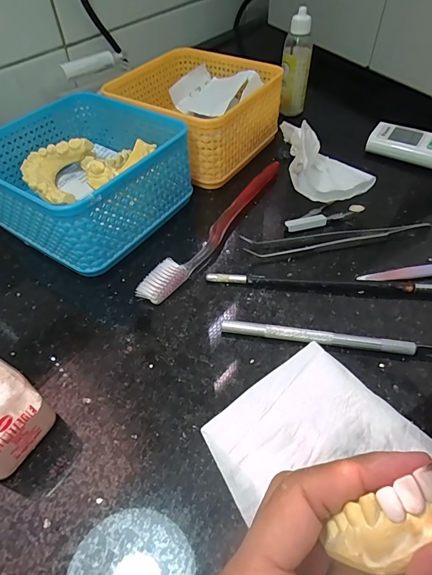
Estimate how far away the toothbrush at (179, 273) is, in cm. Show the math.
Opposite edges: (135, 296), (279, 165)
True span across the view ≈ 15.6 cm
Span in the image = √((279 - 135)² + (296 - 165)²) = 195 px
Focal length ≈ 370 px
Distance from the camera = focal length × true span / span in the image = 370 × 15.6 / 195 = 29.6 cm
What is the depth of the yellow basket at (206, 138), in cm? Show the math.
Opposite edges: (127, 71), (234, 176)
True span across the view ≈ 14.4 cm
Span in the image = √((234 - 127)² + (176 - 71)²) = 150 px
Distance from the camera = focal length × true span / span in the image = 370 × 14.4 / 150 = 35.5 cm
